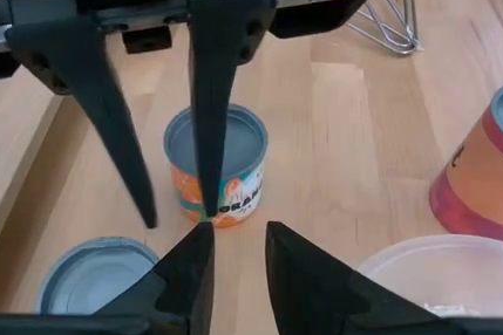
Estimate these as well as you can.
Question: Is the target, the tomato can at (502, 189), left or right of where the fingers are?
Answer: right

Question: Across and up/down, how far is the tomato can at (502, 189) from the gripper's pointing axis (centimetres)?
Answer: 15.4 centimetres to the right, then 2.5 centimetres down

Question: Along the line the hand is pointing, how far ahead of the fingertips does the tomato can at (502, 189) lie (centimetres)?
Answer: approximately 9.4 centimetres

